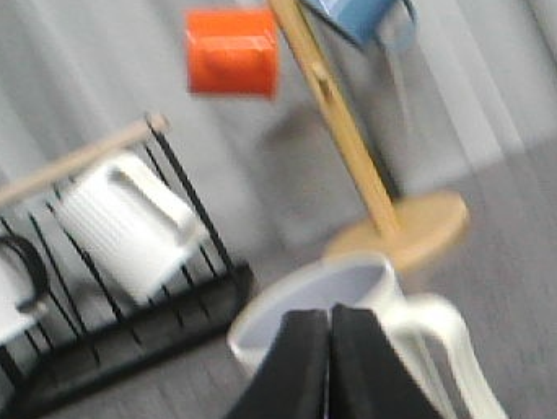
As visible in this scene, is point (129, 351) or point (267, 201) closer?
point (129, 351)

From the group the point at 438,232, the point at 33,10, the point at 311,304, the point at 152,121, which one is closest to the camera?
the point at 311,304

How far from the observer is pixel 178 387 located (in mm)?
632

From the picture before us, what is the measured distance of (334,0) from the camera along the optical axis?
597 mm

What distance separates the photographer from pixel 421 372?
350 mm

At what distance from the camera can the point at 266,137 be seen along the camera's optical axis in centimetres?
79.3

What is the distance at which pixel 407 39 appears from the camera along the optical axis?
0.67m

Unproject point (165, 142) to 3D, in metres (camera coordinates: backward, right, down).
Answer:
(-0.718, -0.100, -0.060)

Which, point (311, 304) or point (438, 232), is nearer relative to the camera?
point (311, 304)

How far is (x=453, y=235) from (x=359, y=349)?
0.53 meters

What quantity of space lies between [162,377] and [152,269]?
8.8 cm

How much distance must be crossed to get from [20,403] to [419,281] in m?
0.38

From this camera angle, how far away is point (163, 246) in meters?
0.65

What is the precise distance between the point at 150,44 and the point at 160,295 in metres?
0.25

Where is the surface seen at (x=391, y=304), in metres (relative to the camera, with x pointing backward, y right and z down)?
(-0.342, 0.048, 0.040)

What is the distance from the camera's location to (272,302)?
1.312ft

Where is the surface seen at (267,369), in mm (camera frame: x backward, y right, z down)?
(-94, -1, 18)

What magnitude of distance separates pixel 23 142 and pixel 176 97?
168 millimetres

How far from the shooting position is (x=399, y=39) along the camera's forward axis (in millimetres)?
677

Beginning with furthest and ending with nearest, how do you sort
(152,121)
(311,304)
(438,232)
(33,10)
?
(33,10) > (152,121) > (438,232) > (311,304)

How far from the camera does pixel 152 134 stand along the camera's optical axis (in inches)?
28.18

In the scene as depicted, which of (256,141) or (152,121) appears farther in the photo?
(256,141)

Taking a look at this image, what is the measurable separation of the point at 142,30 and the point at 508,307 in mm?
466
